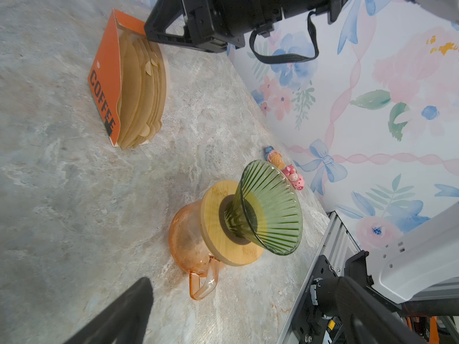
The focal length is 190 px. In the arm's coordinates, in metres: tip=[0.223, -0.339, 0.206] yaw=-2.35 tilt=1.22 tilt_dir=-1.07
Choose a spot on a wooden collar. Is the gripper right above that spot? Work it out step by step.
Wooden collar: pixel (211, 208)
Spot straight below the gripper: (138, 315)
Gap right in the image ≈ 0.025 m
Gap up in the image ≈ 0.090 m
Image right, in the arm's axes = (cos(yaw), sin(yaw)) = (cos(-2.35), sin(-2.35)) = (-0.703, -0.711)
Image up, in the arm's axes = (-sin(yaw), cos(yaw)) = (0.711, -0.703)
Move = gap right × image right + gap up × image up = 0.025 × (-0.703, -0.711) + 0.090 × (0.711, -0.703) = (0.046, -0.081) m
New position = tip + move = (0.223, -0.339) + (0.046, -0.081) = (0.269, -0.420) m
Length of the move = √(0.046² + (-0.081)²) = 0.093 m
Lined up (within 0.02 m)? 0.093 ≥ 0.02, so no
